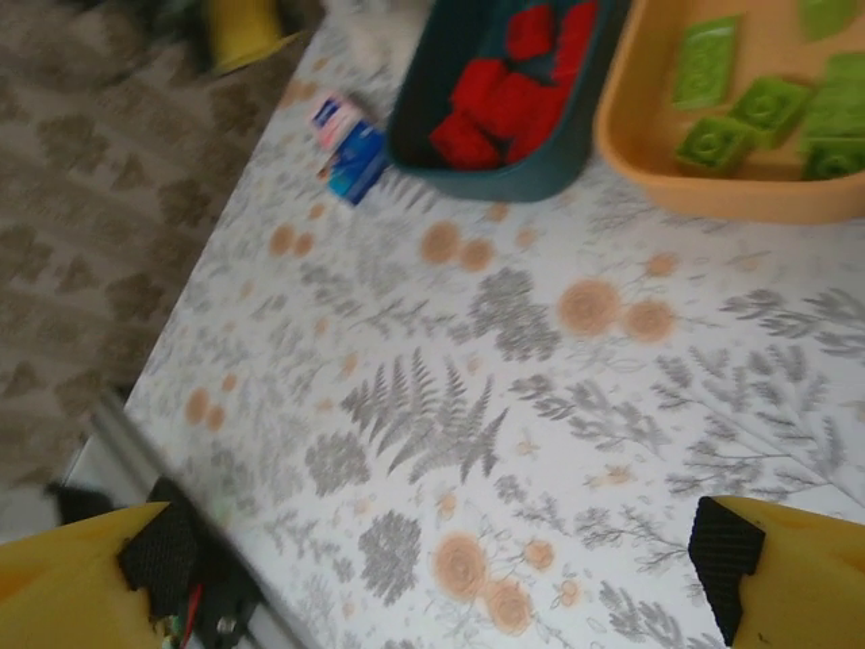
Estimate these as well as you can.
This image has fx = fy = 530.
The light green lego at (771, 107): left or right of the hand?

Right.

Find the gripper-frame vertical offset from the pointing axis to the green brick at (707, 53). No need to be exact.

Up: 9cm.

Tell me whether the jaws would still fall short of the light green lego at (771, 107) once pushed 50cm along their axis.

Nope.

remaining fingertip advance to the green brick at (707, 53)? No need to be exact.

Roughly 33cm.

